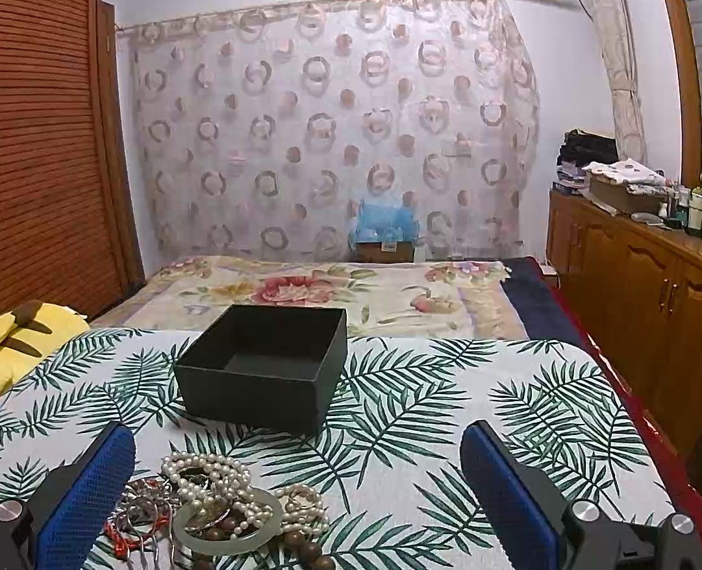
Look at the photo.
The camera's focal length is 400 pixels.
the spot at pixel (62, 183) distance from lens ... 1.0 meters
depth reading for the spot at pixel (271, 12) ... 1.8 meters
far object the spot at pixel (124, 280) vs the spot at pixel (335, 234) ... The spot at pixel (335, 234)
